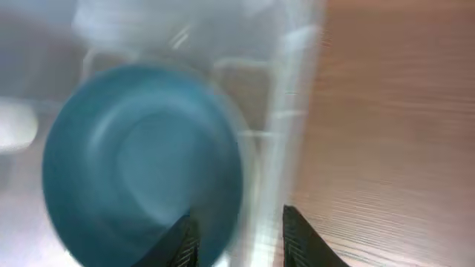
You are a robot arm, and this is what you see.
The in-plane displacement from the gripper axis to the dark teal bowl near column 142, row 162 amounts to 10 centimetres left and 7 centimetres down.
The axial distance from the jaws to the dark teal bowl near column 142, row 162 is 15 centimetres.
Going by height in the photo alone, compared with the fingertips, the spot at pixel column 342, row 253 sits lower.
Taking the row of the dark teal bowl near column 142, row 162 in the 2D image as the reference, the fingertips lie below it.
